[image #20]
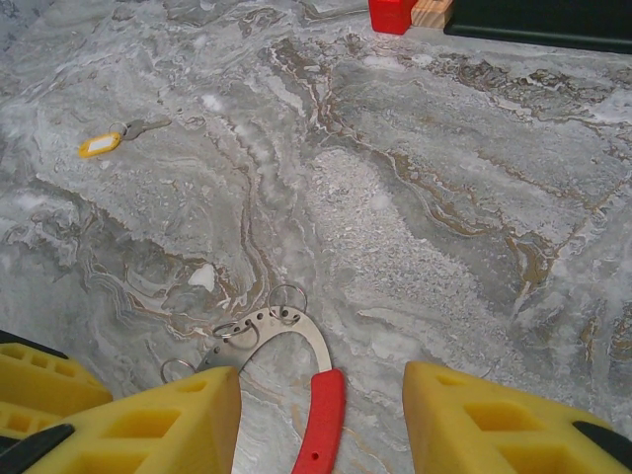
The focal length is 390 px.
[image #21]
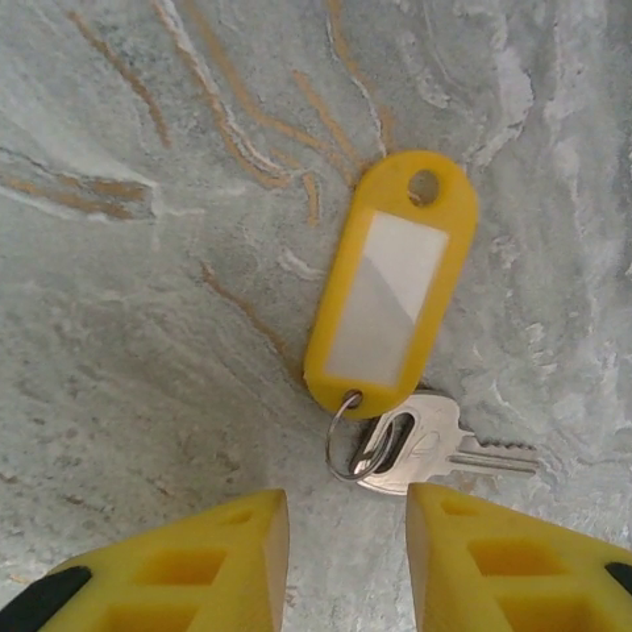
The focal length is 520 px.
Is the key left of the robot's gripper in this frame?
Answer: No.
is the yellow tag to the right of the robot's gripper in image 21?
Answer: Yes.
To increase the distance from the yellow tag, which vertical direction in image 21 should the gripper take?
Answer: down
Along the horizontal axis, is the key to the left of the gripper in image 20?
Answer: Yes.
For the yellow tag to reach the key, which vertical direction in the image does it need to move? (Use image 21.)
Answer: down
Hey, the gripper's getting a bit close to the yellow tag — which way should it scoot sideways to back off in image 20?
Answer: right
